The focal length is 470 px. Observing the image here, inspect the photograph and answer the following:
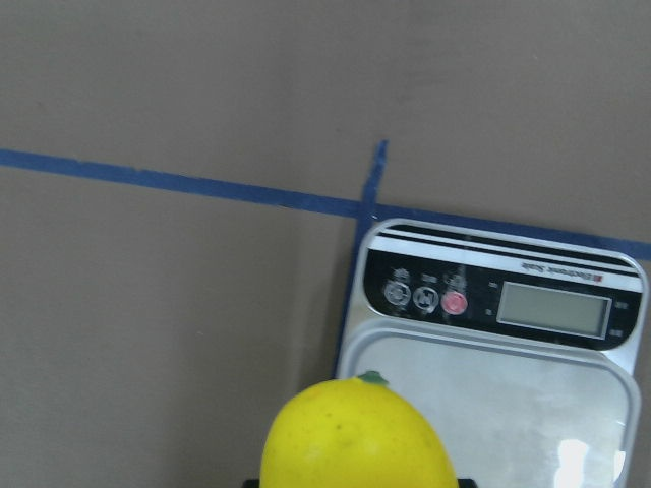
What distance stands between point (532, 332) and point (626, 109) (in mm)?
132

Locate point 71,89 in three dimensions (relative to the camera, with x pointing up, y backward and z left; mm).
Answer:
(89, -269, 145)

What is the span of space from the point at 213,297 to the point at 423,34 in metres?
0.187

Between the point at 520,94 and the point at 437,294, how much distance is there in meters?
0.119

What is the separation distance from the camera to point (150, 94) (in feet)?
0.875

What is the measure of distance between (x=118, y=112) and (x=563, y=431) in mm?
288

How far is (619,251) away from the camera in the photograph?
0.258 metres

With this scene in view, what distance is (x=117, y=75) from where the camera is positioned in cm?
26.7

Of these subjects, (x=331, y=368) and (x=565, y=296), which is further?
(x=331, y=368)

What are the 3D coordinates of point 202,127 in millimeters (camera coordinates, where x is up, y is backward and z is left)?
(67, -266, 69)

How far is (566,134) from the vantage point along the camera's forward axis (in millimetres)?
256

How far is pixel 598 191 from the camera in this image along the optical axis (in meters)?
0.257

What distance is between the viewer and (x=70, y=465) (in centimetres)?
27.8

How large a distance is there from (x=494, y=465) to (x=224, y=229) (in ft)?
0.609

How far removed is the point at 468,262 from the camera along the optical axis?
0.789 ft

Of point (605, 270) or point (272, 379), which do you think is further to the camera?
point (272, 379)

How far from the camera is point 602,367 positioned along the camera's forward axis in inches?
8.93

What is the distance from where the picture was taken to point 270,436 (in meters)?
0.155

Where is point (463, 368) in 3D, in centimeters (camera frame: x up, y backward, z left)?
(-5.9, -23.0, -6.7)

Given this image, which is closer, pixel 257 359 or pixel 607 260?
pixel 607 260

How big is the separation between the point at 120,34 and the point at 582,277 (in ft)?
0.924
